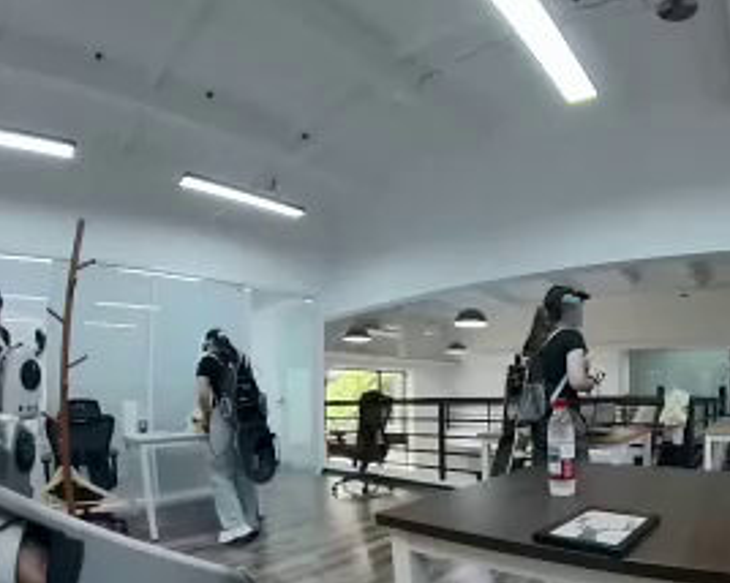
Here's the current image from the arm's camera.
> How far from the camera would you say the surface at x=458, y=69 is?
about 131.6in
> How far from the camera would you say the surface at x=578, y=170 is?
about 136.0in
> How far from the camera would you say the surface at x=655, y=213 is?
about 113.4in
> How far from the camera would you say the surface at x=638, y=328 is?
about 176.5in
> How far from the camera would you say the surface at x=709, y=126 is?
about 103.1in
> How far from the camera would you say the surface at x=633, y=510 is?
about 23.0in
